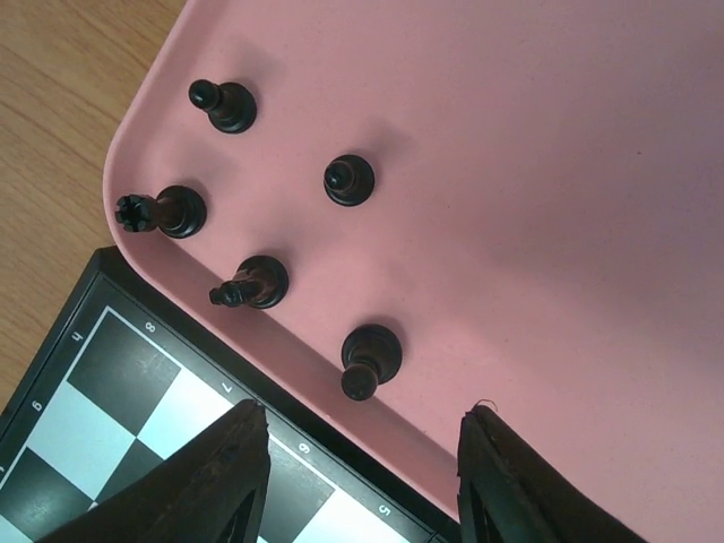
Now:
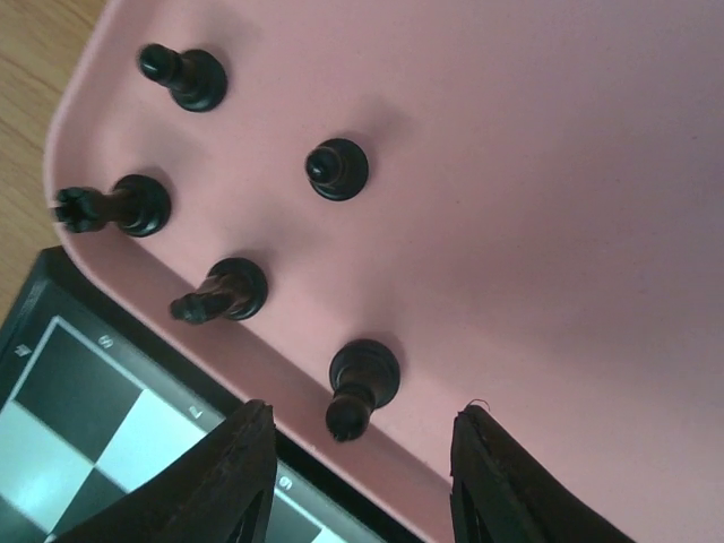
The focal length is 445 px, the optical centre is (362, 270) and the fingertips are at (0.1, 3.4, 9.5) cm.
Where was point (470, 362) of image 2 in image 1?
[462, 342]
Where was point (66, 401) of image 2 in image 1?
[113, 380]
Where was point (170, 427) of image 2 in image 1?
[204, 400]
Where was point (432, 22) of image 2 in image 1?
[429, 59]
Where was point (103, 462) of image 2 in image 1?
[144, 433]
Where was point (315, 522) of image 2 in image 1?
[329, 482]
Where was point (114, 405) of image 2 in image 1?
[156, 383]
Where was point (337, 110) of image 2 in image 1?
[349, 131]
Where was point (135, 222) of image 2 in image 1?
[177, 225]
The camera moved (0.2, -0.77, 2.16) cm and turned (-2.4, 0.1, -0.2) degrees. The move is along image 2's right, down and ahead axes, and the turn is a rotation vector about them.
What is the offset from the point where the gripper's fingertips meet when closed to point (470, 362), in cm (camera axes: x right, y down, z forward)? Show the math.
Match in image 1: (462, 342)
Lens distortion: small
Corrected for the turn = (462, 342) rotated by (2.4, -0.1, 0.2) degrees = (460, 323)
Disparity in y = 323 − 362 = -39 px
Pixels from centre = 323 − 270 = 53 px
Depth = (focal length × move down − pixels from centre × move ahead) / disparity = (445 × (-0.77) − 53 × 2.16) / (-39) = (-342.65 − 114.48) / (-39) = -457.13 / (-39) = 11.7 cm
Right of the camera = (x − centre x) × depth / focal length = (470 − 362) × 11.7 / 445 = 2.8 cm
Down from the camera = (y − centre y) × depth / focal length = (362 − 270) × 11.7 / 445 = 2.4 cm
From the fingertips = (right, down, depth) − fingertips = (2.8, 2.4, 11.7) − (0.1, 3.4, 9.5) = (2.7, -1.0, 2.2) cm
Between the fingers? no
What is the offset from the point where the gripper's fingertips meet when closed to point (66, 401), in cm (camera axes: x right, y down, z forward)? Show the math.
Match in image 1: (113, 380)
Lens distortion: small
Corrected for the turn = (113, 380) rotated by (2.4, -0.1, 0.2) degrees = (114, 360)
Disparity in x = 114 − 66 = 48 px
Pixels from centre = 114 − 362 = -248 px
Depth = (focal length × move right − pixels from centre × move ahead) / disparity = (445 × 0.2 − (-248) × 2.16) / 48 = (89 − (-535.68)) / 48 = 624.68 / 48 = 13.0 cm
Right of the camera ≈ -8.8 cm
Down from the camera ≈ 3.9 cm
From the fingertips = (right, down, depth) − fingertips = (-8.8, 3.9, 13.0) − (0.1, 3.4, 9.5) = (-8.9, 0.5, 3.5) cm
Between the fingers? no
